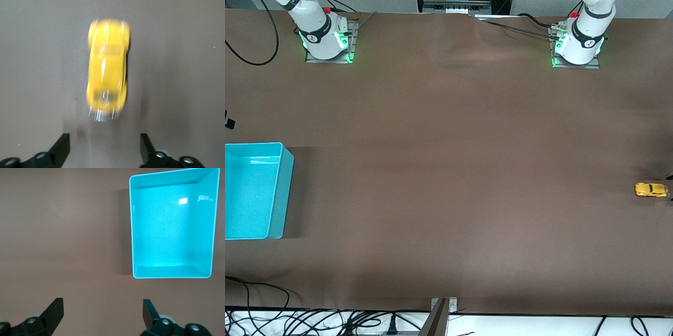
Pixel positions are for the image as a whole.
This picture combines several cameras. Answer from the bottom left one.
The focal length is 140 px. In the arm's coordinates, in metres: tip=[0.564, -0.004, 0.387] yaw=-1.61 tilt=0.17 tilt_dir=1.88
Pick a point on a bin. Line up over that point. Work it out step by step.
Bin: pixel (132, 220)
Where the gripper would land: (125, 250)
Gap right in the image ≈ 0.026 m
Gap up in the image ≈ 0.110 m
Image right, in the arm's axes = (cos(yaw), sin(yaw)) = (cos(-1.61), sin(-1.61)) = (-0.039, -0.999)
Image up, in the arm's axes = (-sin(yaw), cos(yaw)) = (0.999, -0.039)
Move = gap right × image right + gap up × image up = 0.026 × (-0.039, -0.999) + 0.110 × (0.999, -0.039) = (0.109, -0.030) m
Goal = tip + move = (0.564, -0.004) + (0.109, -0.030) = (0.673, -0.034) m
Distance to move = √(0.109² + (-0.030)²) = 0.113 m
Lined up to begin with (within 0.02 m)? 0.113 ≥ 0.02, so no
